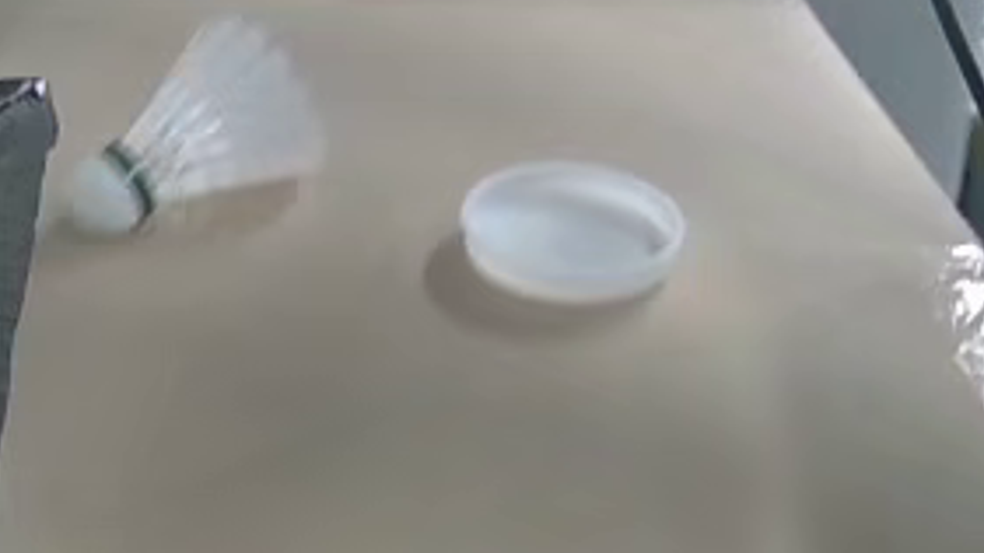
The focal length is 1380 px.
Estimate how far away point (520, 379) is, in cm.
35.4
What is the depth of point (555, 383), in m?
0.352
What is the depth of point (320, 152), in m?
0.475
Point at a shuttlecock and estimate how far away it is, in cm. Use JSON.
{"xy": [225, 120], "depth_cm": 45.9}
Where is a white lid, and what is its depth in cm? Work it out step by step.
Pixel: (555, 232)
Edge pixels: (463, 232), (684, 232)
Apparent size = 684 - 463 = 221 px
True size ~ 6.7 cm
Depth = focal length * true size / apparent size = 1380 * 6.7 / 221 = 41.8 cm
